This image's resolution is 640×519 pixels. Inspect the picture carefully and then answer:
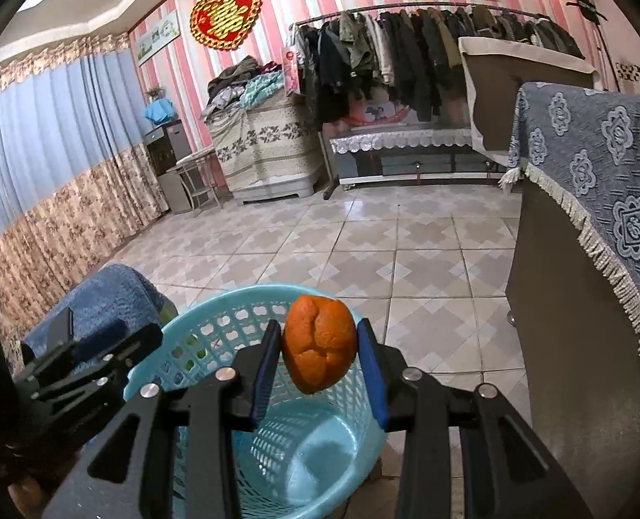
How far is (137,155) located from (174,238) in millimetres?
1325

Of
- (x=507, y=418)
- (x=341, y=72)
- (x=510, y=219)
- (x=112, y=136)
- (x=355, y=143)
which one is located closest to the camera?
(x=507, y=418)

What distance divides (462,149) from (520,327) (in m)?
1.40

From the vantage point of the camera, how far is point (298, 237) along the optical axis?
1466mm

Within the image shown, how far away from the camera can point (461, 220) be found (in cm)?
123.5

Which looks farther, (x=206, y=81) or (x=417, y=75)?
(x=206, y=81)

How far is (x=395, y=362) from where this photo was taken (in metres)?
0.08

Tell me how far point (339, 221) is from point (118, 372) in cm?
146.3

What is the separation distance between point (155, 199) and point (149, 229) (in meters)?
0.37

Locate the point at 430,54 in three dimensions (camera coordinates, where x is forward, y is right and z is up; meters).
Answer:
(1.086, 0.667, 1.224)

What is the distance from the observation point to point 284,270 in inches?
48.27

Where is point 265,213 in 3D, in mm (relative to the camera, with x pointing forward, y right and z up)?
(1901, -411, 343)

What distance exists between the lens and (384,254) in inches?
45.27

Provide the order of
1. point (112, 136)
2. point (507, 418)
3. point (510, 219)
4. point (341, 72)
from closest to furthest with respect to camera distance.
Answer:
point (507, 418)
point (510, 219)
point (341, 72)
point (112, 136)

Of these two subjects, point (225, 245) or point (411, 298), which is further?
point (225, 245)

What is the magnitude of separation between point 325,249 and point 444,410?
1.25 m

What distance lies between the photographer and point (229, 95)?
1593 millimetres

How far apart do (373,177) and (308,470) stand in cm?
181.2

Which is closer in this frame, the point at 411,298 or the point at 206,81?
the point at 411,298

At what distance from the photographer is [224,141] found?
1854mm

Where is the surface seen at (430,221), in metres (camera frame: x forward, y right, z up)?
(1.301, 0.595, 0.205)

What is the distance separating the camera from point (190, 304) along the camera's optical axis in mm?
1164

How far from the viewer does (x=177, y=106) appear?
2.21m
